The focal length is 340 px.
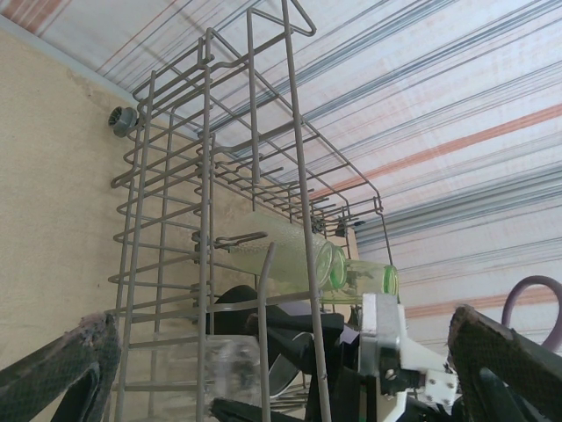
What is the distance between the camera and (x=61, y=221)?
0.322m

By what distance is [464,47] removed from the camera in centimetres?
45.3

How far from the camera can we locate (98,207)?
35.7 centimetres

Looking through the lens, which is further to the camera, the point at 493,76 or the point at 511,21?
the point at 493,76

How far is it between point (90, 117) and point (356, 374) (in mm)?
372

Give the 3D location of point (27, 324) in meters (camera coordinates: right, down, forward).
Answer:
(-0.203, 0.094, 0.275)

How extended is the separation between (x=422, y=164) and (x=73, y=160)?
0.657 meters

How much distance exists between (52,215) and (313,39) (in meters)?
0.350

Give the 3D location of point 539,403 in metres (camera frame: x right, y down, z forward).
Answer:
(0.049, 0.036, 0.064)

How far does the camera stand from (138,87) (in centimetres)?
45.7

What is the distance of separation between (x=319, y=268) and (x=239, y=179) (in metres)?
0.223

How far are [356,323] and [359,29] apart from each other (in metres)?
0.486

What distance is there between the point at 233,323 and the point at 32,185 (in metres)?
0.233

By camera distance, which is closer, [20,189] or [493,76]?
[20,189]

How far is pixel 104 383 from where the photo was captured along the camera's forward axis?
8.6 centimetres

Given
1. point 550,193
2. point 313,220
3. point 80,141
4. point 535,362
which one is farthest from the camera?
point 550,193

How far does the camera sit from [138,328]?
0.350 m

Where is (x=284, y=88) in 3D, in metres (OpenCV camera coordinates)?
(0.011, -0.174, 0.495)

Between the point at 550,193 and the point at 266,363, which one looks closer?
the point at 266,363

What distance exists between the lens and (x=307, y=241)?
204 millimetres

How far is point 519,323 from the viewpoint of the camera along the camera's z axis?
2.590 feet

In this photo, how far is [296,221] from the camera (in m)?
0.662

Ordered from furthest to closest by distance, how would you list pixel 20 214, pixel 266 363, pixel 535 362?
pixel 20 214 > pixel 266 363 > pixel 535 362
